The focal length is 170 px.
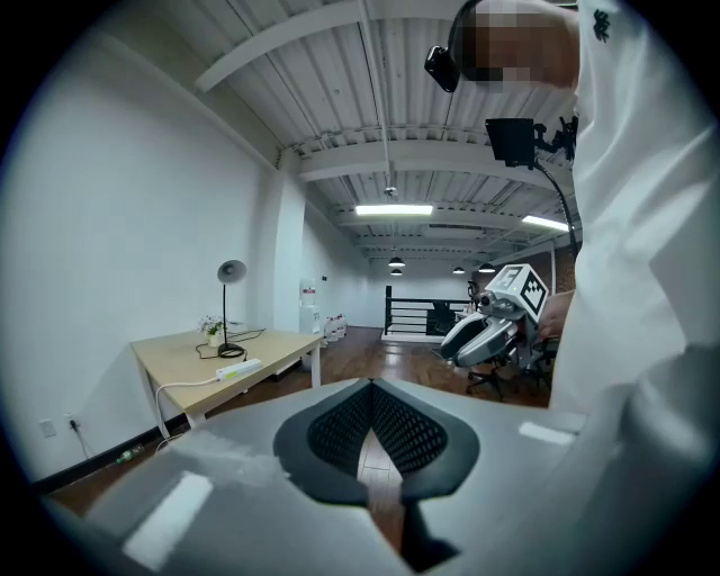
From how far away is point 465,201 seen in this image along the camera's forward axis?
283.2cm

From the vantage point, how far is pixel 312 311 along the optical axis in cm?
239.6

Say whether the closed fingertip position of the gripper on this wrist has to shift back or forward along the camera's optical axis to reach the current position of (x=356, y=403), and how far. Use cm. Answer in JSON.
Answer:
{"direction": "back", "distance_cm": 2.3}

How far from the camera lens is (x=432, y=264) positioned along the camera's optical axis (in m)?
4.67

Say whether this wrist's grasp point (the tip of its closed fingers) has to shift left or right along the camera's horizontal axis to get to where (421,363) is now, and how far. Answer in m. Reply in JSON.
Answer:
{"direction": "right", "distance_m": 0.798}

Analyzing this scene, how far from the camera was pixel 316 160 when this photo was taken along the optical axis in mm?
1899

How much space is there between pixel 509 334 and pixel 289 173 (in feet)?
8.11

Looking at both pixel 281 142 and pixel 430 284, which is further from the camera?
pixel 430 284

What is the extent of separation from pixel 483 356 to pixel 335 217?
3.91m

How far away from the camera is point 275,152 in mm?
1655

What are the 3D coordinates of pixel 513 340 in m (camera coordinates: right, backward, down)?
(0.229, -0.201, 0.076)

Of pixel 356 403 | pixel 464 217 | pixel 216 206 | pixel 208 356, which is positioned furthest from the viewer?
pixel 464 217

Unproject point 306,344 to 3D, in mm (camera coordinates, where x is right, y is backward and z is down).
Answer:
(-347, -1010, 343)

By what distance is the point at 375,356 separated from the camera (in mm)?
2423

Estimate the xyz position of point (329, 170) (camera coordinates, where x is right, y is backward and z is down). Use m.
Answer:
(-0.427, -1.922, -1.561)

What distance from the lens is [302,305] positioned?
2.44 metres

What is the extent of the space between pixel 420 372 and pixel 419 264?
3477 millimetres

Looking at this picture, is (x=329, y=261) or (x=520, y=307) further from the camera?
(x=329, y=261)

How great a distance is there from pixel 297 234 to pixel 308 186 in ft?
3.65

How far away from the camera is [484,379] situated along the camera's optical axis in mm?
1457

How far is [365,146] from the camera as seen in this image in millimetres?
1761

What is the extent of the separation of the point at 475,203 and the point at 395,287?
2.92 meters

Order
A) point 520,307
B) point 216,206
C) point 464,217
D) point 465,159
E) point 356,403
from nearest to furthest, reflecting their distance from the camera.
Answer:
point 356,403
point 520,307
point 216,206
point 465,159
point 464,217

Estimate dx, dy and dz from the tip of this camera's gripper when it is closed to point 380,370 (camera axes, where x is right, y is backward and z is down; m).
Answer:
(0.223, -1.855, 0.936)

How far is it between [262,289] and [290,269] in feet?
1.38

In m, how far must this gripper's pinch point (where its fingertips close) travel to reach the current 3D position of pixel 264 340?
1.09
